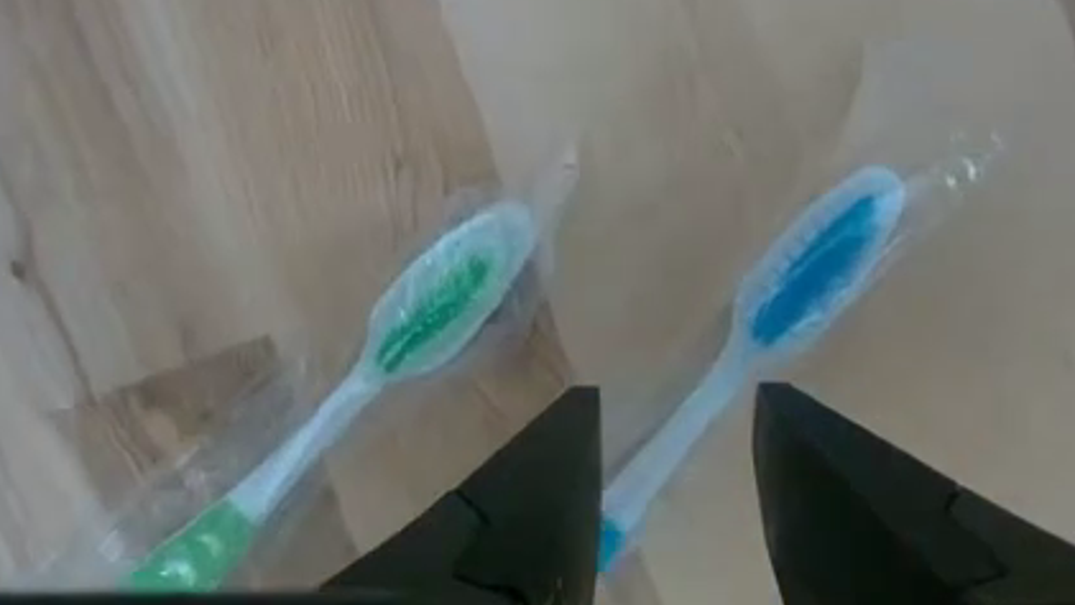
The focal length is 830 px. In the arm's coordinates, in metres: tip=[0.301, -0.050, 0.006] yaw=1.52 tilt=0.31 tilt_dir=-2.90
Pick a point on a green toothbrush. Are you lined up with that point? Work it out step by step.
Green toothbrush: pixel (427, 320)
Going straight down, the gripper lands at: (687, 379)
Error right in the image ≈ -0.039 m
Error up in the image ≈ 0.010 m
Image right, in the arm's axes = (cos(yaw), sin(yaw)) = (cos(1.52), sin(1.52)) = (0.051, 0.999)
Image up, in the arm's axes = (-sin(yaw), cos(yaw)) = (-0.999, 0.051)
Move = error right × image right + error up × image up = -0.039 × (0.051, 0.999) + 0.010 × (-0.999, 0.051) = (-0.012, -0.038) m
Target = tip + move = (0.301, -0.050) + (-0.012, -0.038) = (0.289, -0.088) m
Distance to move = √((-0.012)² + (-0.038)²) = 0.040 m
Lined up (within 0.02 m)? 0.040 ≥ 0.02, so no
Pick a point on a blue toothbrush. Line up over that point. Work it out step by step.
Blue toothbrush: pixel (805, 287)
Going straight down, the gripper lands at: (687, 379)
Error right in the image ≈ 0.017 m
Error up in the image ≈ 0.015 m
Image right, in the arm's axes = (cos(yaw), sin(yaw)) = (cos(1.52), sin(1.52)) = (0.051, 0.999)
Image up, in the arm's axes = (-sin(yaw), cos(yaw)) = (-0.999, 0.051)
Move = error right × image right + error up × image up = 0.017 × (0.051, 0.999) + 0.015 × (-0.999, 0.051) = (-0.014, 0.018) m
Target = tip + move = (0.301, -0.050) + (-0.014, 0.018) = (0.287, -0.032) m
Distance to move = √((-0.014)² + 0.018²) = 0.023 m
Lined up to begin with (within 0.02 m)? 0.023 ≥ 0.02, so no
